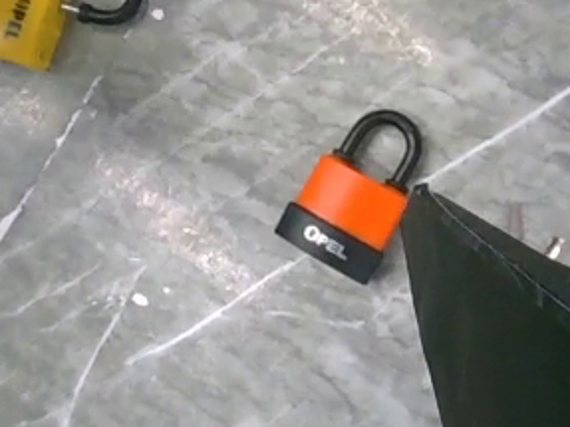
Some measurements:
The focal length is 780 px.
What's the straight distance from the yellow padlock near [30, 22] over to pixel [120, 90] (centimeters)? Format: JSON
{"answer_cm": 5.6}

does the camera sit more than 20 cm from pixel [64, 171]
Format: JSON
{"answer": true}

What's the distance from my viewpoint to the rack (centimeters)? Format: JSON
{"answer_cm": null}

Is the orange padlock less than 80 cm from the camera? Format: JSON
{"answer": true}

